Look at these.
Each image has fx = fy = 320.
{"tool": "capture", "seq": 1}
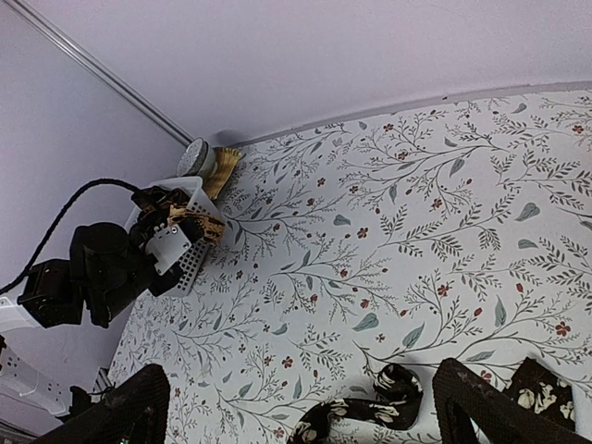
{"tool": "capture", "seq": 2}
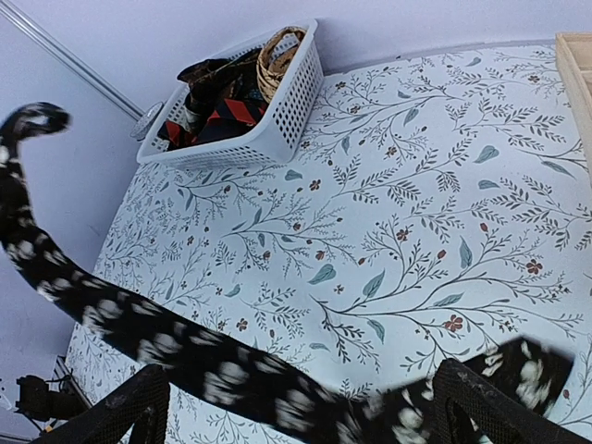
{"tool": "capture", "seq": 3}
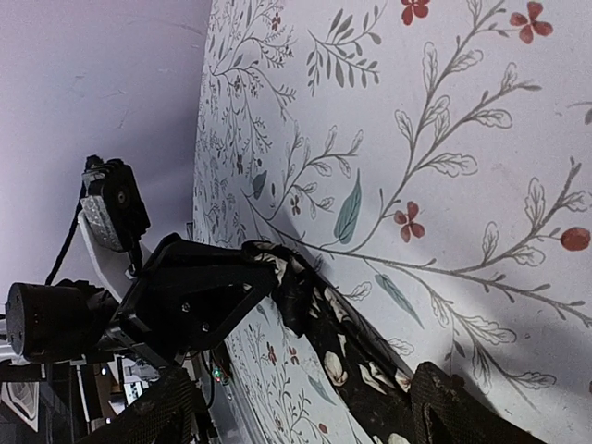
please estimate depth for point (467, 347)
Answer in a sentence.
It's 8 cm away.
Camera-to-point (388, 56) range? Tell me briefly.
Roughly 10 cm from the viewpoint.
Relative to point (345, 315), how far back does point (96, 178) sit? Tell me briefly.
by 2 cm
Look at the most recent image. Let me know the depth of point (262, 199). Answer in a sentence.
I'd say 23 cm.
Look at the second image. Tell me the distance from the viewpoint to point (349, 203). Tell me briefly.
About 37 cm.
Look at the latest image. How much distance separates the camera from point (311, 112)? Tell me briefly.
16 cm, roughly.
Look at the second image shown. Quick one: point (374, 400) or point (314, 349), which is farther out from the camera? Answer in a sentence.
I'd go with point (314, 349).
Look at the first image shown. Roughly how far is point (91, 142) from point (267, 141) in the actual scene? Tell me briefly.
49 cm or so.
